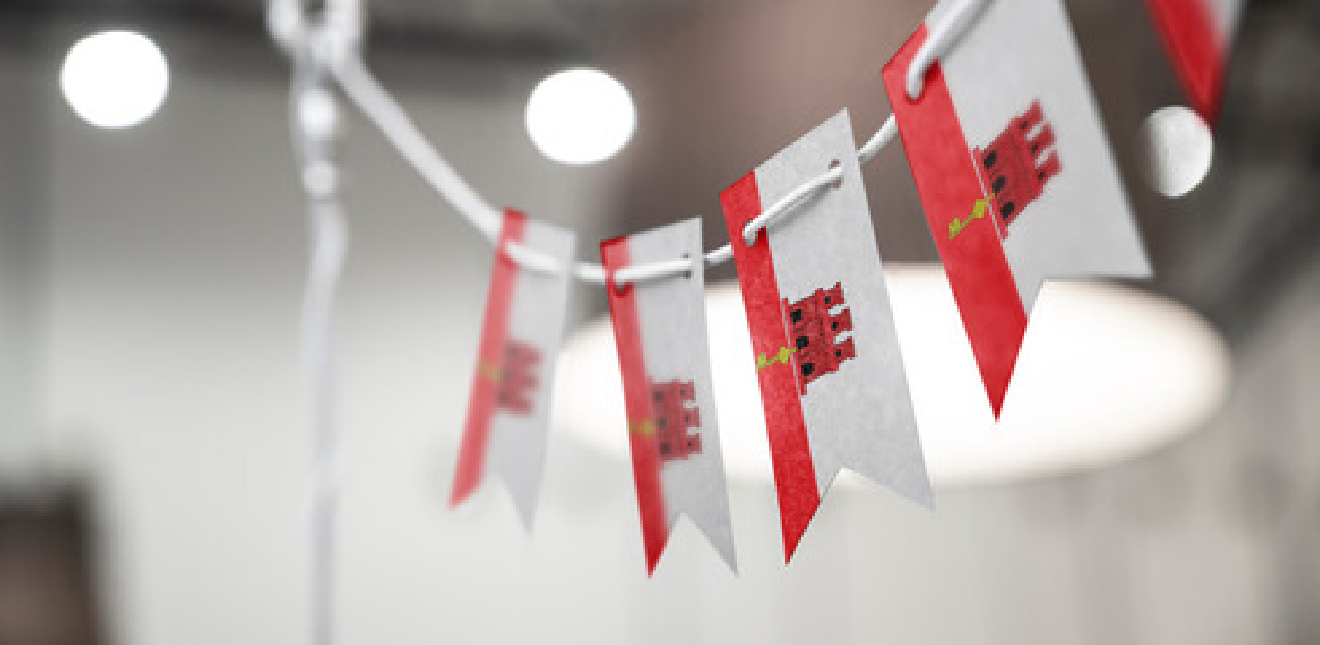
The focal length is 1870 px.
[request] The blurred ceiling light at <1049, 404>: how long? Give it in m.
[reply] Looks like 0.80 m.
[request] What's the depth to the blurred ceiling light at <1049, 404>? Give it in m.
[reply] Close to 2.24 m.
